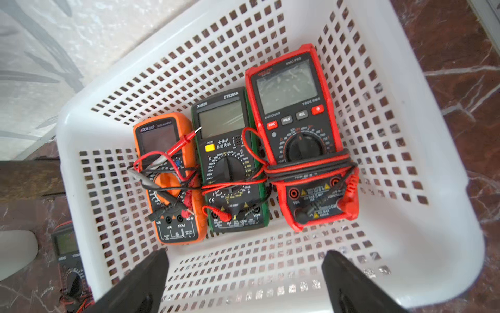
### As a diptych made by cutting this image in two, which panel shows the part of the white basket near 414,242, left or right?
right

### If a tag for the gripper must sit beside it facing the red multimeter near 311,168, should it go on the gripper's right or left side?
right

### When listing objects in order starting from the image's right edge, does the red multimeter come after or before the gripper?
before

